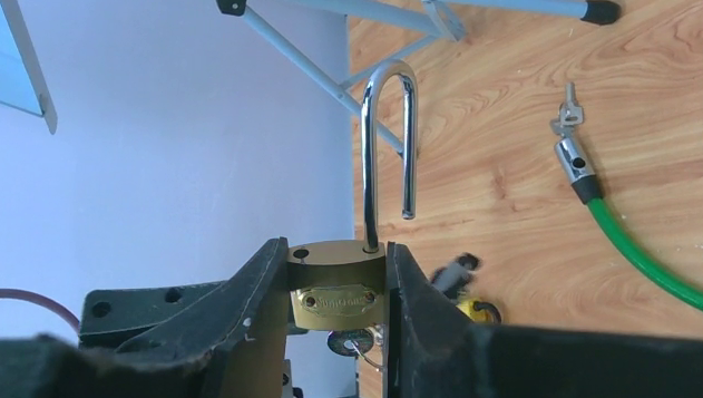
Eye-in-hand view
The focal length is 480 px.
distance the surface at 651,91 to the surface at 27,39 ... 48.8 centimeters
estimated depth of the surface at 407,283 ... 10.4 centimeters
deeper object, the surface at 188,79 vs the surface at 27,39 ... The surface at 188,79
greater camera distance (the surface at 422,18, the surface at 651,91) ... The surface at 422,18
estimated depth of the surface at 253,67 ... 82.2 centimeters
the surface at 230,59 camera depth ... 80.4 centimeters
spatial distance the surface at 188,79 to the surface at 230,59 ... 8.0 centimeters
